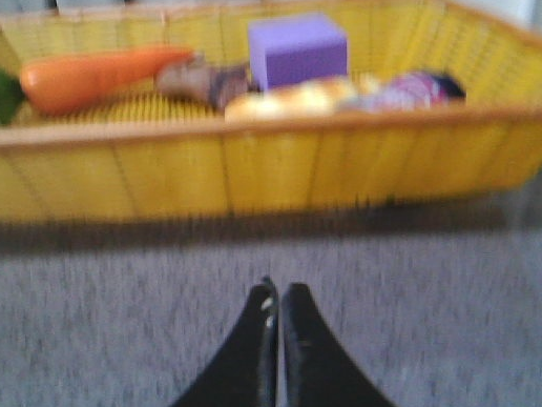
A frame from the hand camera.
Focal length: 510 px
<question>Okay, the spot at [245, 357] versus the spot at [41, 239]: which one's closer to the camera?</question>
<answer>The spot at [245, 357]</answer>
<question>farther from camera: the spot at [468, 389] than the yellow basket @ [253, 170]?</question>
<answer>No</answer>
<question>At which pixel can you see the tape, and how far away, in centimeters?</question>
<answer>Not found</answer>
